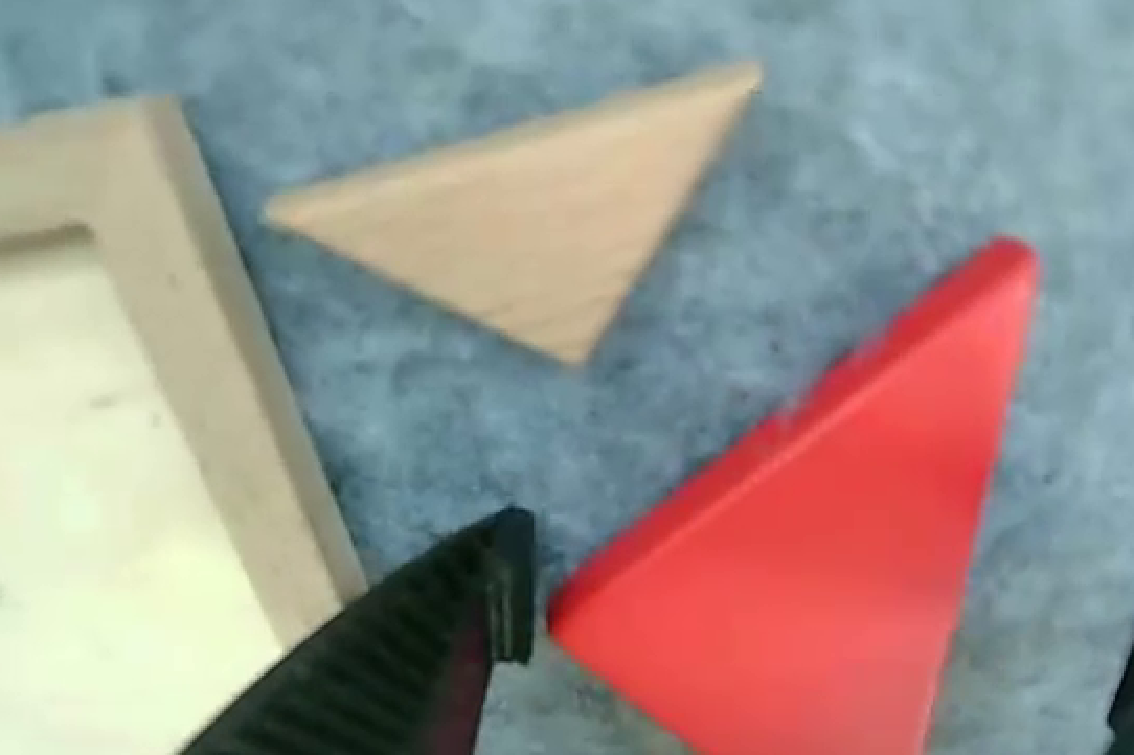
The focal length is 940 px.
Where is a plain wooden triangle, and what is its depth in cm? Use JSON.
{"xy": [528, 216], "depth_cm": 8.8}
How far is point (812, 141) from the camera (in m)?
0.09
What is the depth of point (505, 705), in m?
0.13
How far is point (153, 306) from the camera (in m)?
0.09
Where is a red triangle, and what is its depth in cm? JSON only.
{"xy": [840, 530], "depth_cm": 10.4}
